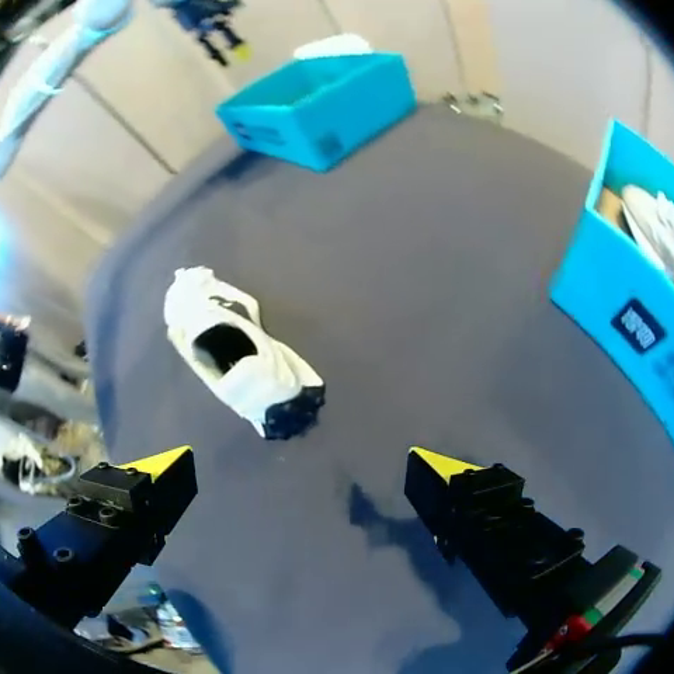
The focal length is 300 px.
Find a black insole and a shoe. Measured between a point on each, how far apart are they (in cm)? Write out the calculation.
Black insole: pixel (228, 344), depth ≈ 33.3 cm
Shoe: pixel (259, 378), depth ≈ 23.9 cm
Gap across the image ≈ 5.7 cm
Depth gap = 33.3 − 23.9 = 9.4 cm
Distance = √(gap across the image² + depth gap²) = √(5.7² + 9.4²) = 11.0 cm
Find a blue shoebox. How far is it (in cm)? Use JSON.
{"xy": [308, 113], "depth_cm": 36.0}
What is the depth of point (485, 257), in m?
0.297
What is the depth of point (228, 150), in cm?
67.5
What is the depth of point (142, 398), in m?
0.442
